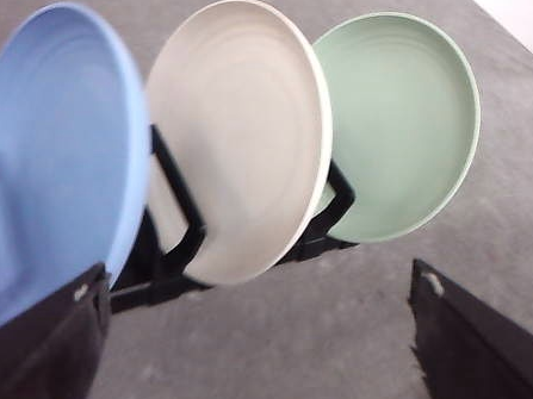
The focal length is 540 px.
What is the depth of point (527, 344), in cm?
9.0
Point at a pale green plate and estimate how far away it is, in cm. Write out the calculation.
Position in the image: (401, 78)
Opposite edges: (391, 13), (410, 230)
Apparent size = √((410 - 391)² + (230 - 13)²) = 218 px
Real size ≈ 18.7 cm
Distance from the camera = focal length · real size / apparent size = 540 · 18.7 / 218 = 46.3 cm
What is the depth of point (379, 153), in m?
0.49
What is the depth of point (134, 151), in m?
0.26
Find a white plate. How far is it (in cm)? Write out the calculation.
Position in the image: (239, 101)
Opposite edges: (217, 2), (274, 262)
Apparent size = √((274 - 217)² + (262 - 2)²) = 266 px
Real size ≈ 19.7 cm
Distance from the camera = focal length · real size / apparent size = 540 · 19.7 / 266 = 40.0 cm
